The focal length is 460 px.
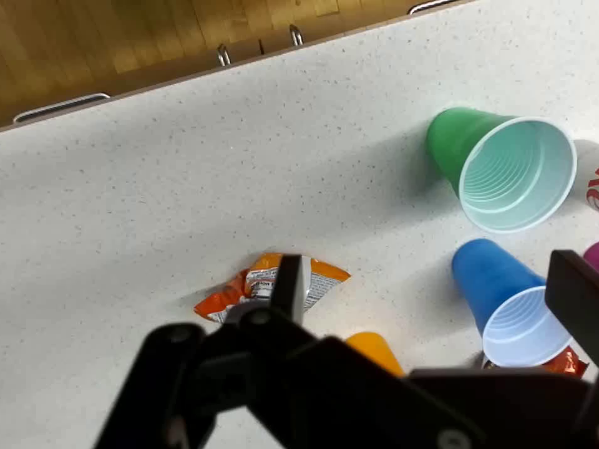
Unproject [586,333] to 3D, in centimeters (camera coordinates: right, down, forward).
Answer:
(8.5, 3.3, 12.9)

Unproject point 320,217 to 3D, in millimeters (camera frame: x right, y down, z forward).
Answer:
(21, -6, 453)

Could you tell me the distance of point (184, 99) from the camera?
1.300ft

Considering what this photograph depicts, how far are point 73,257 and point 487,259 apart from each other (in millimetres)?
396

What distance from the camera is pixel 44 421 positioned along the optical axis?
0.529 metres

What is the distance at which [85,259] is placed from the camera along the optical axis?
1.479ft

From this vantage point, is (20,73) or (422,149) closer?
(422,149)

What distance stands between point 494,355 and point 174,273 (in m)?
0.319

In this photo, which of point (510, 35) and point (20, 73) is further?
point (20, 73)

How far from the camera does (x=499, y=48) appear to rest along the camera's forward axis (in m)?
0.399

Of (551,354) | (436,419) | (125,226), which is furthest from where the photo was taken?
(125,226)

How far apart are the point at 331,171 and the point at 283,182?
0.047 meters

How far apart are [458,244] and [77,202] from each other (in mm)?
372

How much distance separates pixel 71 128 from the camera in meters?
0.400

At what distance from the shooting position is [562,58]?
40.6 centimetres

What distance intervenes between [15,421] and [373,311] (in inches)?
15.98

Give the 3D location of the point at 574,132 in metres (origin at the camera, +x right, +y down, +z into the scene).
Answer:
(0.274, -0.092, 0.436)

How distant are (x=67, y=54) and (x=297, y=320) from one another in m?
1.292

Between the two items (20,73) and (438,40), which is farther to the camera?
(20,73)

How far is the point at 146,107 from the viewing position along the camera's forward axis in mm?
397

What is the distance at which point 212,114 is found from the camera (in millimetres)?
403

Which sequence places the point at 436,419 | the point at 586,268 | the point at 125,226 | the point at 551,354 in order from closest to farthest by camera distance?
1. the point at 436,419
2. the point at 586,268
3. the point at 551,354
4. the point at 125,226

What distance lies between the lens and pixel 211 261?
463mm
